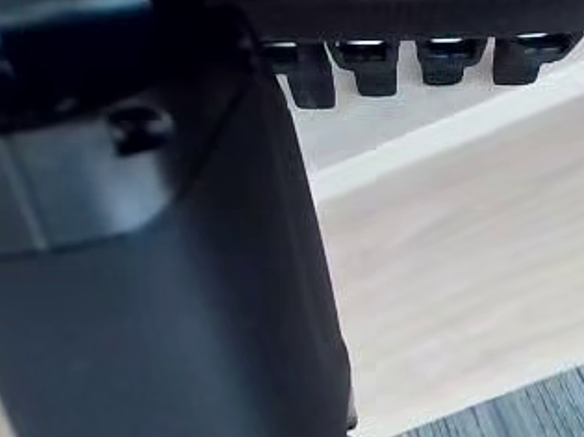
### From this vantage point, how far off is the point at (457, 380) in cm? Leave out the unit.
53.7

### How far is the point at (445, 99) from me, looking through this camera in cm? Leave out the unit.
18.7

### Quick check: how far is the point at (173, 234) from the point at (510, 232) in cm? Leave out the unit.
56.9

